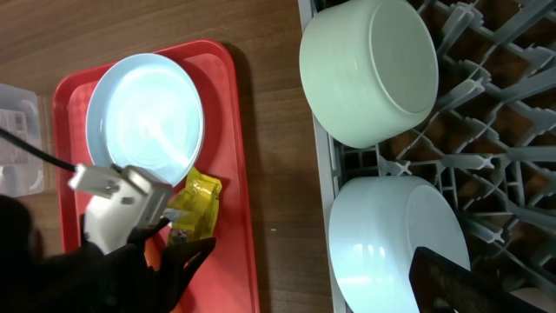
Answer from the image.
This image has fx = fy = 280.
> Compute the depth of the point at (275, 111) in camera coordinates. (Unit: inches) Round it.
13 inches
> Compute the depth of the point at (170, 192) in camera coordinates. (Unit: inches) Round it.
10 inches
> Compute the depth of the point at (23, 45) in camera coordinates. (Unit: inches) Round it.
18 inches
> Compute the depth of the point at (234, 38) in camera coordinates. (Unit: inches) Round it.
14 inches
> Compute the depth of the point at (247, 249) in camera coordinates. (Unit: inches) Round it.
13 inches
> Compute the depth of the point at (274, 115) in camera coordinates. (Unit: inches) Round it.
13 inches
